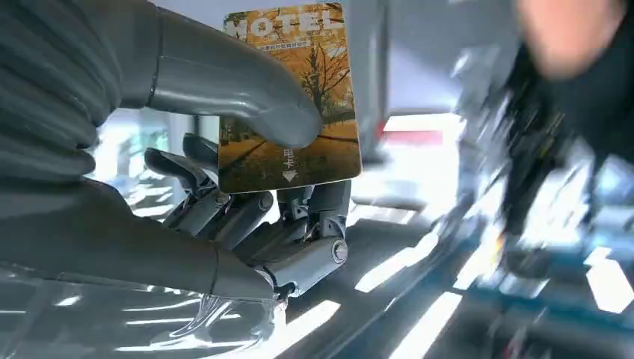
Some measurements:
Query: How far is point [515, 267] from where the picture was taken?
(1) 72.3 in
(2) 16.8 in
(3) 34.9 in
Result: 1
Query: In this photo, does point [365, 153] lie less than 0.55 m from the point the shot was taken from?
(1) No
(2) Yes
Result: 1
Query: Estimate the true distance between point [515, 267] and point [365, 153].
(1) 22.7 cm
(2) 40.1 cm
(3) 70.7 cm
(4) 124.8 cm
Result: 4
